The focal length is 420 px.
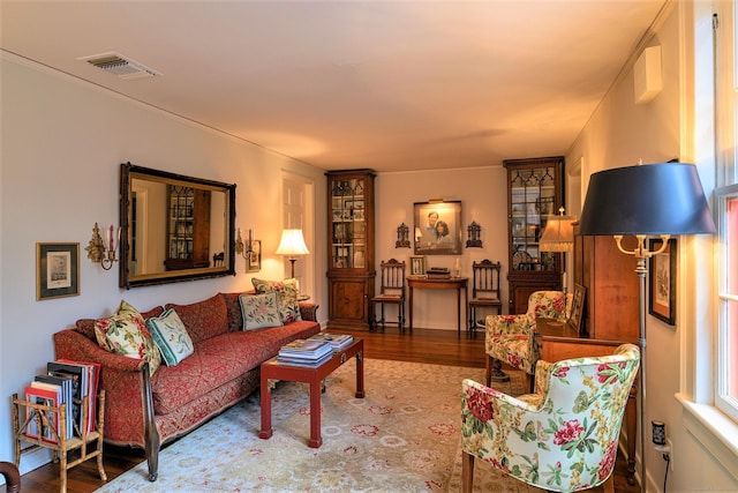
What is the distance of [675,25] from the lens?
1917 millimetres

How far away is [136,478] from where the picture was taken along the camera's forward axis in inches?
93.9

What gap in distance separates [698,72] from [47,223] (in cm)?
362

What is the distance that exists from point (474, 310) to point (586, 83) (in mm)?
3897

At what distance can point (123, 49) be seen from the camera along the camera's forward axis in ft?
8.08

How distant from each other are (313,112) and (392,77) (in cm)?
99

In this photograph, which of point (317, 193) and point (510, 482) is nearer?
point (510, 482)

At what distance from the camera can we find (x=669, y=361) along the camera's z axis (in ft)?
6.56

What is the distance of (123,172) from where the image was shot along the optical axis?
325cm

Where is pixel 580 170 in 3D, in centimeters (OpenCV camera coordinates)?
(236, -85, 465)

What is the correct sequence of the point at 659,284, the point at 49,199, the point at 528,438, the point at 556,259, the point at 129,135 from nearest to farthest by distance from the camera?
the point at 528,438
the point at 659,284
the point at 49,199
the point at 129,135
the point at 556,259

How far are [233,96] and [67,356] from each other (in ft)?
7.06

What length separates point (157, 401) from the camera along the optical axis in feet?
8.34

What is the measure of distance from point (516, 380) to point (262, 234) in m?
3.24

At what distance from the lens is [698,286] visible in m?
1.70

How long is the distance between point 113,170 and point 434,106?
8.55 feet

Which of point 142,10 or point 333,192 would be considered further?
point 333,192

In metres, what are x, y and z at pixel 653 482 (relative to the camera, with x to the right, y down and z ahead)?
(1.46, 1.21, 2.14)

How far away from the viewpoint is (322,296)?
6.57m

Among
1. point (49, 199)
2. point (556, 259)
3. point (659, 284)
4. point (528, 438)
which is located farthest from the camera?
point (556, 259)

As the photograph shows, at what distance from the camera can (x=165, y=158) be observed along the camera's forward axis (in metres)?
3.68

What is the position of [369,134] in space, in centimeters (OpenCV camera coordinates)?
(1, -118, 440)

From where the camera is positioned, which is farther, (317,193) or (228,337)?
(317,193)
